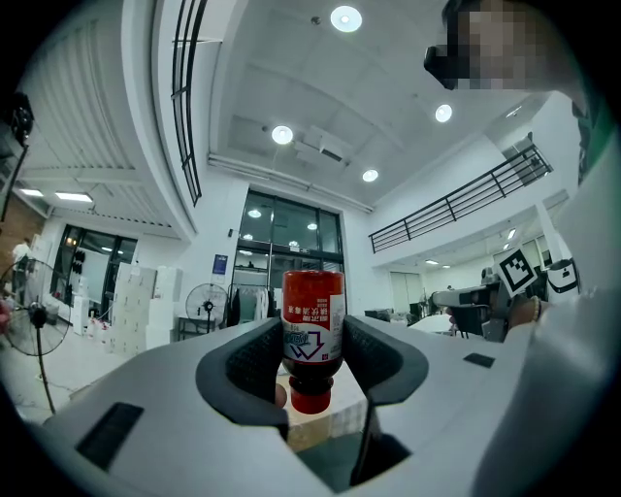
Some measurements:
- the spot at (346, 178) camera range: 6.040 metres
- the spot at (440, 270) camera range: 6.827 metres
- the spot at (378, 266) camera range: 6.044 metres
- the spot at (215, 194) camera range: 3.813 metres
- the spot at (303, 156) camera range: 4.491 metres
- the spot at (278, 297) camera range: 4.227 metres
